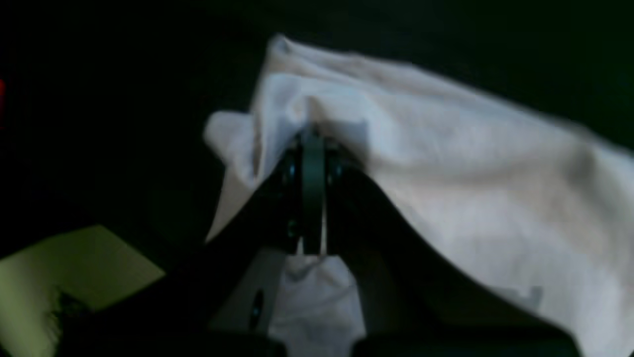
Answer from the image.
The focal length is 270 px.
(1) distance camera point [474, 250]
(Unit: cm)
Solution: 13.9 cm
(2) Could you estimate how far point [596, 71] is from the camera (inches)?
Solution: 4.8 in
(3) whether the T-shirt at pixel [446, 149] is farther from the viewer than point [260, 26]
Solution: nope
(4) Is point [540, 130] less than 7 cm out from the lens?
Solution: nope
